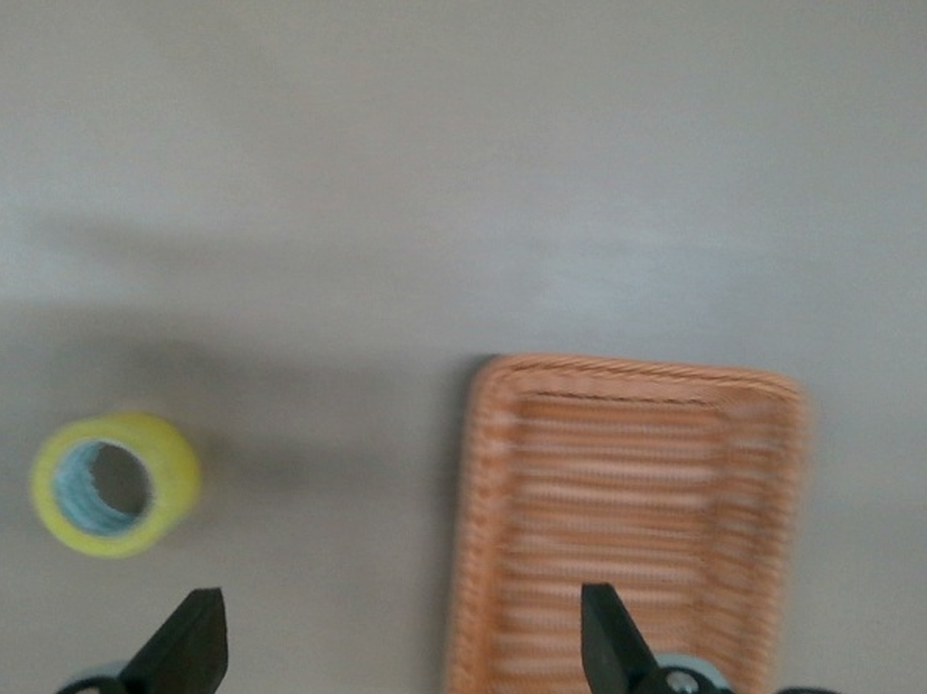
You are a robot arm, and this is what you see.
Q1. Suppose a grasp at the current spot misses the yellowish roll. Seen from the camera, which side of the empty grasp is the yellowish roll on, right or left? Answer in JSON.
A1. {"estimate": "left"}

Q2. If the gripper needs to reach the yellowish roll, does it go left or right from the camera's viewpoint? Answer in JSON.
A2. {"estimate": "left"}

